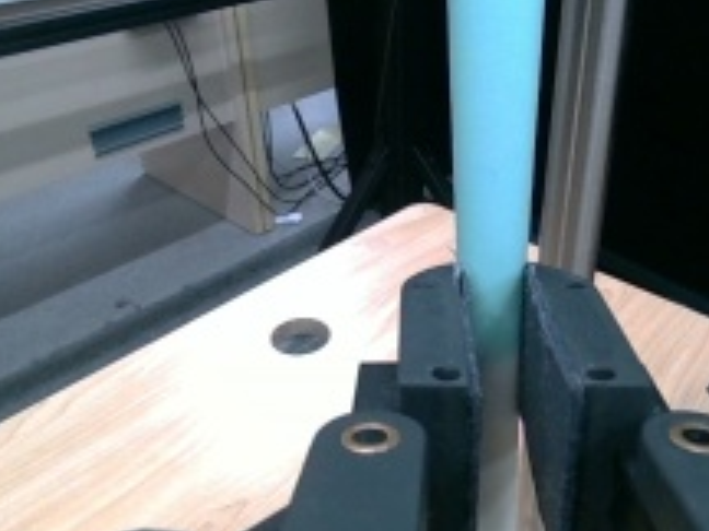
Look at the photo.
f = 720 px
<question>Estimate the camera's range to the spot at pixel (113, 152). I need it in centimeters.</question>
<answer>Somewhere near 159.1 centimeters.</answer>
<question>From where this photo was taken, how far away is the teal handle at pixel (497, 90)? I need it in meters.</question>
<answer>That's 0.083 meters.</answer>
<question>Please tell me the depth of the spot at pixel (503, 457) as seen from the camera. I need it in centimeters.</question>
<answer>The depth is 12.0 centimeters.</answer>
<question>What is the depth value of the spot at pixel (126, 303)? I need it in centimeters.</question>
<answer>About 170.0 centimeters from the camera.</answer>
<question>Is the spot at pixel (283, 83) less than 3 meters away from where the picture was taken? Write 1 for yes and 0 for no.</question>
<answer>1</answer>
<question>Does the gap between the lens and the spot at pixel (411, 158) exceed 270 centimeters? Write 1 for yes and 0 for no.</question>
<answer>0</answer>
